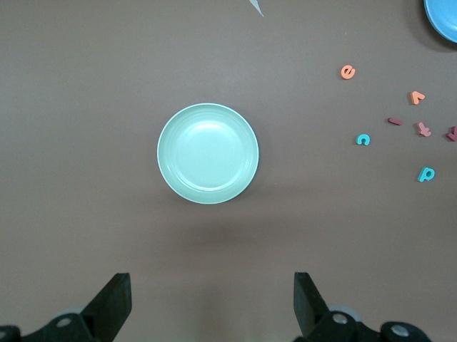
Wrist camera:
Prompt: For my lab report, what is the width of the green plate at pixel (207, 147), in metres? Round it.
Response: My estimate is 0.20 m.

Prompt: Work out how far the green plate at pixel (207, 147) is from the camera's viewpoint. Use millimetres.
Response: The depth is 553 mm.

